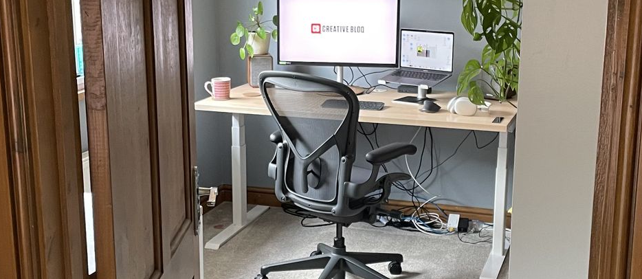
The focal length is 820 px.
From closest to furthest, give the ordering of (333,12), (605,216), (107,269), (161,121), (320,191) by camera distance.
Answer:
(605,216) < (107,269) < (161,121) < (320,191) < (333,12)

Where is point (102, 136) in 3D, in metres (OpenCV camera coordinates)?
(-0.32, 0.00, 1.21)

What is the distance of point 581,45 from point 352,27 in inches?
105

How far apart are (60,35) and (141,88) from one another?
0.23 metres

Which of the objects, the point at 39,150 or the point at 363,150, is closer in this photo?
the point at 39,150

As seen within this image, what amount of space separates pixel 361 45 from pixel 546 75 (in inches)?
104

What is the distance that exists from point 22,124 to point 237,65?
330 centimetres

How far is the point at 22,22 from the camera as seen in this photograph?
1145 millimetres

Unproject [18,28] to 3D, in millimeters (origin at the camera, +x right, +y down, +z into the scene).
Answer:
(-422, -155, 1144)

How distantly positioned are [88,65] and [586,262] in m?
0.89

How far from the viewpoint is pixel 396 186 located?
434 centimetres

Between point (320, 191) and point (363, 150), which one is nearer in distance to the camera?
point (320, 191)

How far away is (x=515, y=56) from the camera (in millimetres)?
2899

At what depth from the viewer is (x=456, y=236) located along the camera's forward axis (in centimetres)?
405

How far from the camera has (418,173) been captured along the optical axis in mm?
4303

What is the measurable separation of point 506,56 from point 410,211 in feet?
5.78

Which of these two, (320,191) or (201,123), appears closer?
(320,191)

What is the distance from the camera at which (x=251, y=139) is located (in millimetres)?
4555

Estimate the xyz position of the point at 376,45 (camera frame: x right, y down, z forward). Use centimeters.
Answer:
(27, -45, 394)

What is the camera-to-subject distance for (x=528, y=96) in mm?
1357

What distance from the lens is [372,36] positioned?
12.9ft

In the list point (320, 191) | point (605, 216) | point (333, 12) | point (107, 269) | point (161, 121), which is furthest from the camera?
point (333, 12)

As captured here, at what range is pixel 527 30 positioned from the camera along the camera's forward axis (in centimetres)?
134
